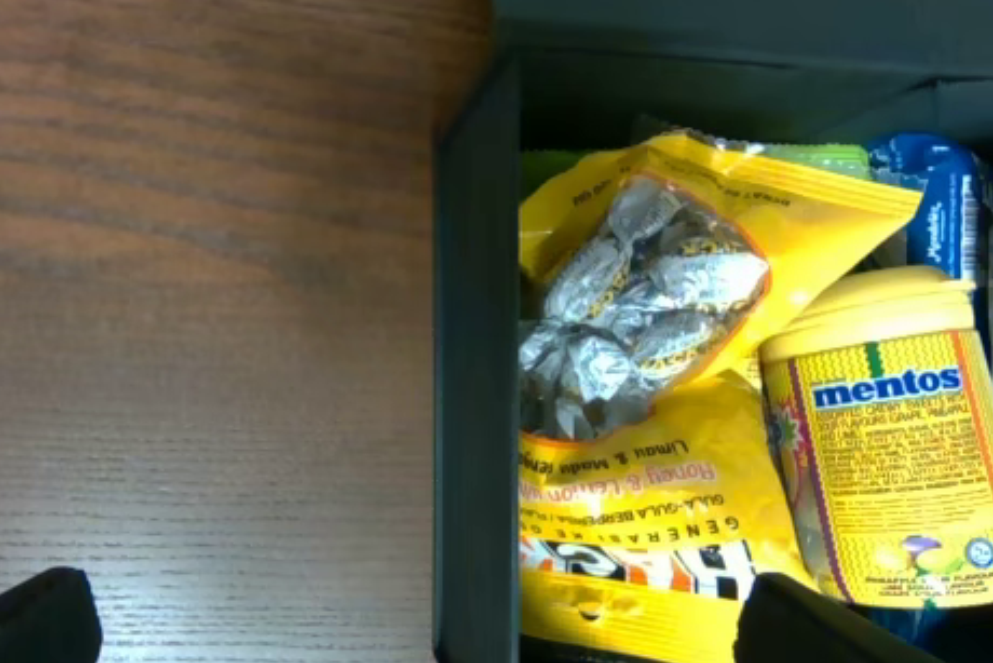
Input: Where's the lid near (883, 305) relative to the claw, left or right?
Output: right
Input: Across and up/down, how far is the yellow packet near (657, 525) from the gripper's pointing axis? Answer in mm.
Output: 64 to the right, then 44 down
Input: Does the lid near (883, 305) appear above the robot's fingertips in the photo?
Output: yes
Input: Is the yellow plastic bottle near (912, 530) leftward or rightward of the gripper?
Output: right
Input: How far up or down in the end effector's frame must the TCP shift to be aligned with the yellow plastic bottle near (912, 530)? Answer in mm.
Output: 50 down
